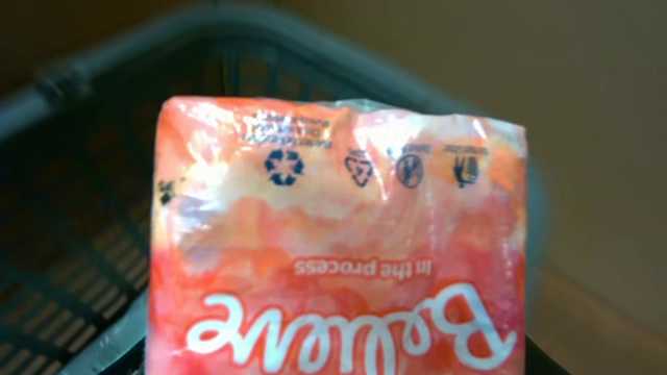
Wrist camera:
- What is the direct line distance between the spot at (622, 103) and the spot at (138, 272)?
a. 1.205 m
b. 0.521 m
c. 1.832 m
d. 0.792 m
- b. 0.521 m
- Could you work out the distance between the spot at (460, 16) and the spot at (621, 330)?
a. 0.504 m
b. 1.030 m
- a. 0.504 m
- closest to cam between the spot at (621, 330) and the spot at (622, 103)?
a. the spot at (622, 103)
b. the spot at (621, 330)
- a. the spot at (622, 103)
